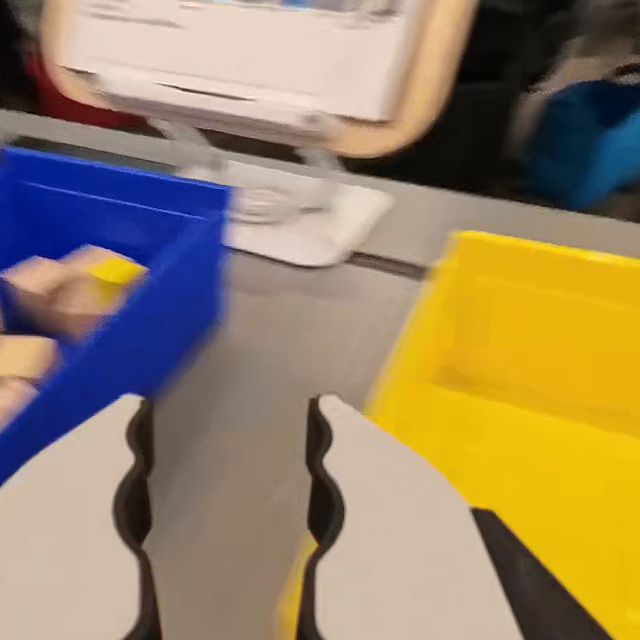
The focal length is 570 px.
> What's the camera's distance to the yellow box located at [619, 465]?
14.5 in.
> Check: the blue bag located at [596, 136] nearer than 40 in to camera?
No.
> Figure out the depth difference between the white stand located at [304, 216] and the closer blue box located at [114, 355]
11.8 in.
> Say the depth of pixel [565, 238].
23.7 in.
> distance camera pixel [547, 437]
15.1 in.
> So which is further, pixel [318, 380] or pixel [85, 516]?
Pixel [318, 380].
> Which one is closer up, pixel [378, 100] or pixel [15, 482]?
Pixel [15, 482].
